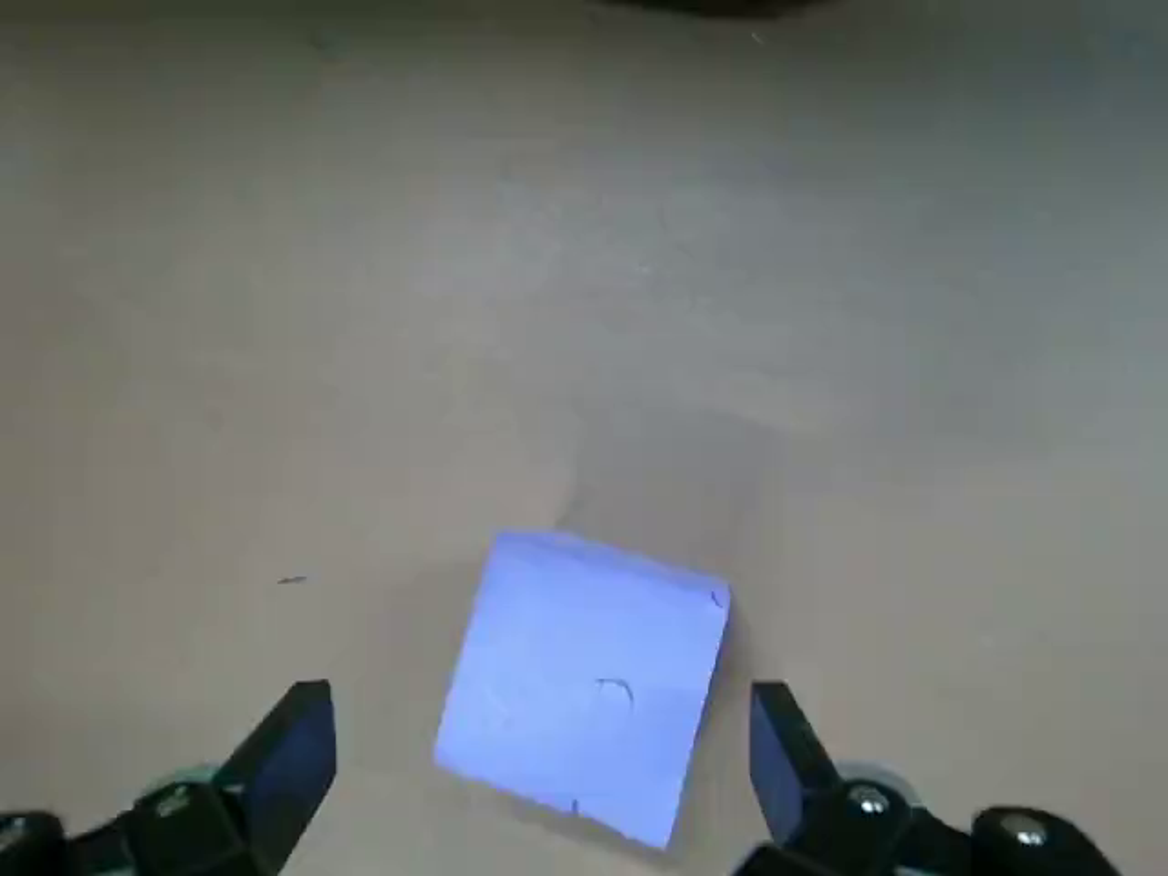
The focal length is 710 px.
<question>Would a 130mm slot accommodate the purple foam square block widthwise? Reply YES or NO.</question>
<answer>YES.</answer>
